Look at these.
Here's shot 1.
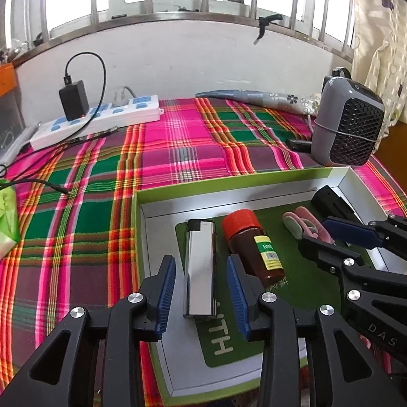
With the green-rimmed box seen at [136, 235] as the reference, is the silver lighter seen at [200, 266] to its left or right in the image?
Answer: right
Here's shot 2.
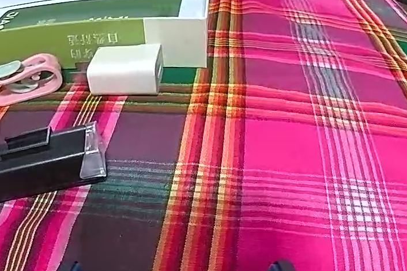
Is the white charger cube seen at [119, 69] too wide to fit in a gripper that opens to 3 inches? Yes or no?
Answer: No.
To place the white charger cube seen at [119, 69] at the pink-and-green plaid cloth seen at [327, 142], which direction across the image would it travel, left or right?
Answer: right
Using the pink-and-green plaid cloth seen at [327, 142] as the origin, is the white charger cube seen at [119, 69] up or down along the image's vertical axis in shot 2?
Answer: up
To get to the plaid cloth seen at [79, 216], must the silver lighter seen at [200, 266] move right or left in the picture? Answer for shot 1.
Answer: left
